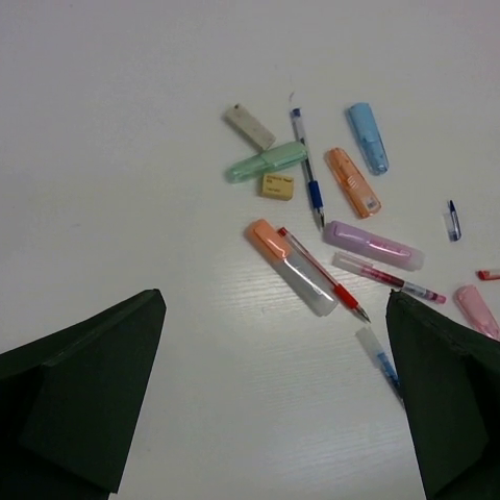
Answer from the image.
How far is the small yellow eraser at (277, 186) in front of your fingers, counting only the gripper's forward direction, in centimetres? 23.5cm.
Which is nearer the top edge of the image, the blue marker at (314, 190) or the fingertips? The blue marker at (314, 190).
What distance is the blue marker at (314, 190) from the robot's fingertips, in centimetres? 29.8cm.
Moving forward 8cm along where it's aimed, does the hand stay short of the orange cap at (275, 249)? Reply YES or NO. YES.
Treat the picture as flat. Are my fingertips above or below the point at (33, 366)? Above.
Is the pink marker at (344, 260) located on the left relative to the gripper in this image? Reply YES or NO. NO.
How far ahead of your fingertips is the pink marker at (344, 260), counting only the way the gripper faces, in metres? 0.189m.
